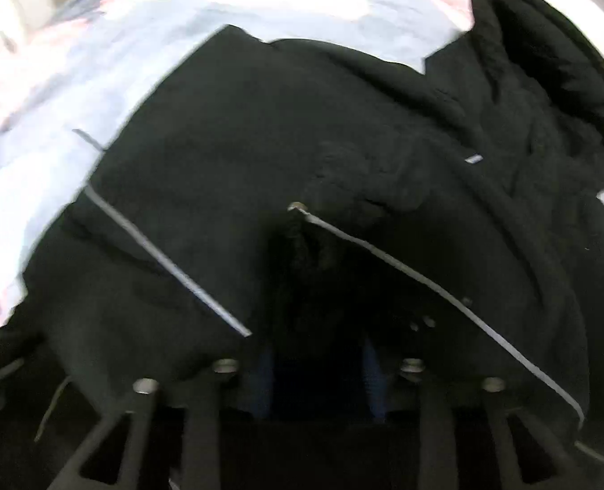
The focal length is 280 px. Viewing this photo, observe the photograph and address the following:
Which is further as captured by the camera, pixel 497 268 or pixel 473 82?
pixel 473 82

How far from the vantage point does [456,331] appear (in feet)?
0.381

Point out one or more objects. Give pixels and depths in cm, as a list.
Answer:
- reflective piping [182,278]: 11.4 cm
- hooded jacket [250,138]: 14.2 cm
- black sleeve cuff [318,253]: 12.8 cm

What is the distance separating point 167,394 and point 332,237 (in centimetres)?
9.8

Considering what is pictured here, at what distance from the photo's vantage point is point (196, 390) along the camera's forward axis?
0.070 metres

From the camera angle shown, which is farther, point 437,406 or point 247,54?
point 247,54

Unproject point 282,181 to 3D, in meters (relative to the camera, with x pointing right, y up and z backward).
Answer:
(-0.010, 0.033, -0.139)

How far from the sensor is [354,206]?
13.6 centimetres

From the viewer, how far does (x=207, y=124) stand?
0.140m

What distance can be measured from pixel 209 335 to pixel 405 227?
10.8cm

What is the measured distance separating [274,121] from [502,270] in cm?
15.7

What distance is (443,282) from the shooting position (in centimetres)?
12.3

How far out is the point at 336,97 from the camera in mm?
154

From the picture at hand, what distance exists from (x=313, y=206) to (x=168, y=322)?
0.088 m

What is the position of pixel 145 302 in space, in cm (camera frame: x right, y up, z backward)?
(-7.2, -2.6, -11.0)

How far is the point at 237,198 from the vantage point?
131mm

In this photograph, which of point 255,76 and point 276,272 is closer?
point 276,272

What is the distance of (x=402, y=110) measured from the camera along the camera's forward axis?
160 mm
